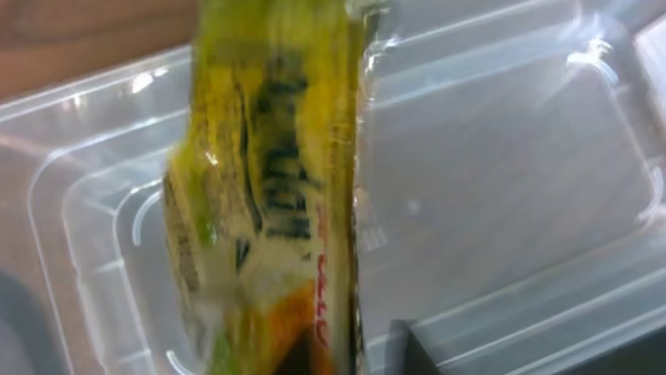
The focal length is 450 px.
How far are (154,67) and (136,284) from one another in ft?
0.381

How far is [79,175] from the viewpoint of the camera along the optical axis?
0.774 feet

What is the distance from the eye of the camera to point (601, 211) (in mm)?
245

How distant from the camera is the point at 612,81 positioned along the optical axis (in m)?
0.255

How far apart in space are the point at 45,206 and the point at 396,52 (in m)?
0.203

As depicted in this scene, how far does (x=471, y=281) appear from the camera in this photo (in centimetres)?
23.5

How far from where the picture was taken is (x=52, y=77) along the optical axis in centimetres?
24.6

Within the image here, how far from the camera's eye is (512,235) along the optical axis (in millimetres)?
240

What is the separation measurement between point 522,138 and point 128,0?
23.4cm

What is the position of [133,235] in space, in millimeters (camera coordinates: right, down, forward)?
(-100, 24, 230)

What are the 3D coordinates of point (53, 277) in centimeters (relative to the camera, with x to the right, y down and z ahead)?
(-13.9, 4.5, 22.6)

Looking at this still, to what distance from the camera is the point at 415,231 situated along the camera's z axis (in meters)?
0.238

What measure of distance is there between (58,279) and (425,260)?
186 millimetres

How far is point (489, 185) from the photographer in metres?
0.244

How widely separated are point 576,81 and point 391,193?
0.423 feet

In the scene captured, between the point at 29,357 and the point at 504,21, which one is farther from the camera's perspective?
the point at 504,21

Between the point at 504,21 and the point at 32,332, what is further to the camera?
the point at 504,21

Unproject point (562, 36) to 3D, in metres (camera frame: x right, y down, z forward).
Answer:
(0.134, -0.087, 0.257)

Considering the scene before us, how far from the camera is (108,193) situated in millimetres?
233
